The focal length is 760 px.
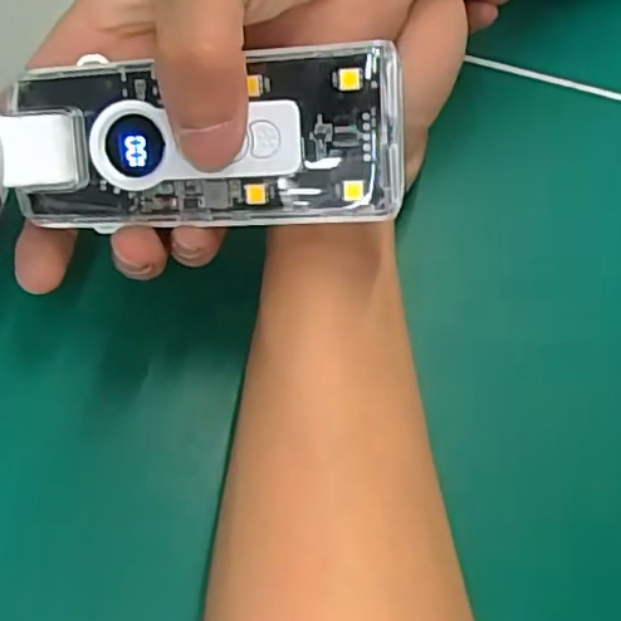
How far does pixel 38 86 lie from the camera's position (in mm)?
195

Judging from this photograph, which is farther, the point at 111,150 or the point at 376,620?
the point at 111,150

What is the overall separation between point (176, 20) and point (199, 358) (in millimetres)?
116

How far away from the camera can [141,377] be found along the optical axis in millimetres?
245

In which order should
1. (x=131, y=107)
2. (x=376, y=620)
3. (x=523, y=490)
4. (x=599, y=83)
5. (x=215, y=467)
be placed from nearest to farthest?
(x=376, y=620), (x=131, y=107), (x=215, y=467), (x=523, y=490), (x=599, y=83)

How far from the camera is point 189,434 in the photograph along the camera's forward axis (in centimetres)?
24.2

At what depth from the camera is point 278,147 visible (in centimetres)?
18.5

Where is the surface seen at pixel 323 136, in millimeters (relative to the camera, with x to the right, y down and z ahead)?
(3, -44, 191)

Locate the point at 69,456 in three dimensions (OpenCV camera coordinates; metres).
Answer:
(-0.075, 0.046, 0.236)

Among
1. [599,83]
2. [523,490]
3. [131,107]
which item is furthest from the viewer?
[599,83]

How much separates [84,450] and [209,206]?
0.301 feet

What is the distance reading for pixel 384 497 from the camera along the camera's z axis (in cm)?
18.2

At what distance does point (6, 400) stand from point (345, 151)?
13.4 centimetres

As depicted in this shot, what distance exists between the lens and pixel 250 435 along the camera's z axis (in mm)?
195

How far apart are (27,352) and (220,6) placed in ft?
0.436

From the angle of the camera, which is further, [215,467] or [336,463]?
[215,467]

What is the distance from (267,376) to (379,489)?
0.040 meters

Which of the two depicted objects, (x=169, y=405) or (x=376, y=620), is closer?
(x=376, y=620)

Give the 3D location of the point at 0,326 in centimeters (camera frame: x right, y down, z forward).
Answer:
(-10.1, 0.5, 24.0)

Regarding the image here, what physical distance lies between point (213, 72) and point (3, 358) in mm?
127

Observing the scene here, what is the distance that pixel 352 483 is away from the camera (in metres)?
0.181

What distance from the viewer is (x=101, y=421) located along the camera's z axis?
24.0 cm

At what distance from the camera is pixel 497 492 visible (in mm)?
288
